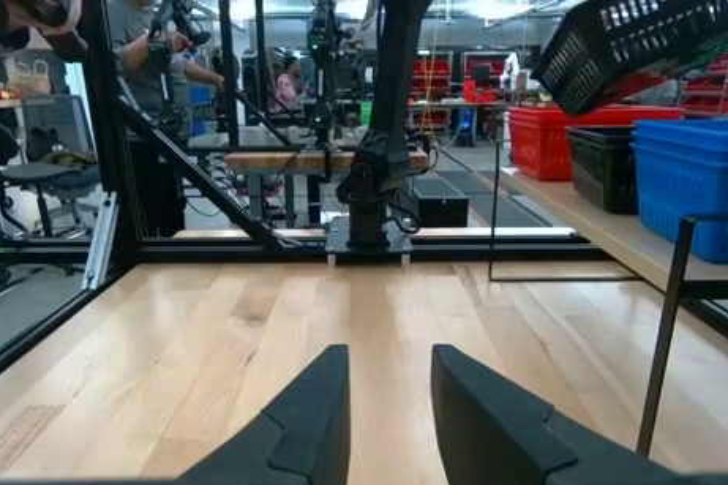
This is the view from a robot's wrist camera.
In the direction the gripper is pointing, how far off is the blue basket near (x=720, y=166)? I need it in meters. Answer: About 0.186 m.
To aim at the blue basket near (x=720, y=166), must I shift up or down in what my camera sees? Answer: Up.
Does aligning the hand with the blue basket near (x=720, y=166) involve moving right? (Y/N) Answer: Y.
